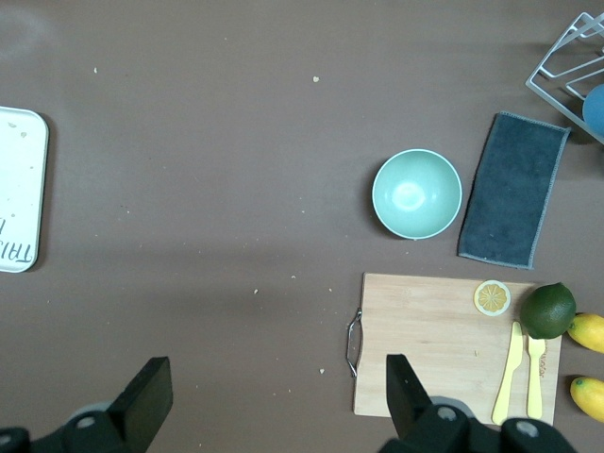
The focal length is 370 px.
[request] Work out how far point (178, 74) is from the camera's viewpoint.
[reply] The depth is 58.6 cm.
[request] Which one is more distant from the lens: point (445, 428) or point (62, 332)?
[reply] Farther: point (62, 332)
[request] Point (570, 108) is how far from the camera?
[reply] Depth: 58.3 cm.
[request] If I'm looking through this camera, how far away is point (416, 174)?
[reply] I'd say 57.2 cm.
[request] I'd like to know the distance between point (248, 365) and point (314, 204).
[reply] It's about 29.0 cm.
[request] How far does point (314, 204) lie from the point of view of this shot?
[reply] The camera is 59.4 cm from point (314, 204).
